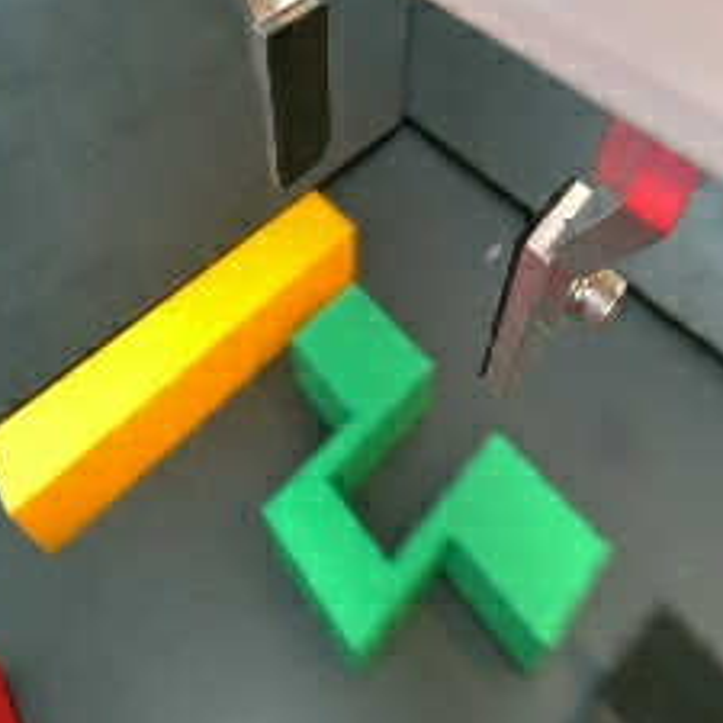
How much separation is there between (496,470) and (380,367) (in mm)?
68

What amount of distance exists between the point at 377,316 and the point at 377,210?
0.355 ft

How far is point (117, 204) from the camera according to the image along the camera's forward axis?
0.953ft

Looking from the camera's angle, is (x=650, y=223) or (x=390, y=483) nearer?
(x=650, y=223)

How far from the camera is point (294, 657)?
0.220 metres

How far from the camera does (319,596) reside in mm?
203

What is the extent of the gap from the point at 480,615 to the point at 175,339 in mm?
178

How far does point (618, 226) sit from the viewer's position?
94mm

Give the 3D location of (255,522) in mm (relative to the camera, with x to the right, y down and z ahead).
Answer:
(-52, 59, 249)

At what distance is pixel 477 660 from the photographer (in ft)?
0.721

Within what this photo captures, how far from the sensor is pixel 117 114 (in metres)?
0.287

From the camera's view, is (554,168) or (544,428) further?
(554,168)

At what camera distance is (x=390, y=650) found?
221mm

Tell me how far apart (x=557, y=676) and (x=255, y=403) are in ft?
0.586

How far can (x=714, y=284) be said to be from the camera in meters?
0.295

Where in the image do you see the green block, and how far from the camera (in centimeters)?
(515, 538), 21.5 centimeters

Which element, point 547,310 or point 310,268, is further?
point 310,268

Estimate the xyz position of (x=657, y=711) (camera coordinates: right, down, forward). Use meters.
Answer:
(0.115, 0.102, 0.196)
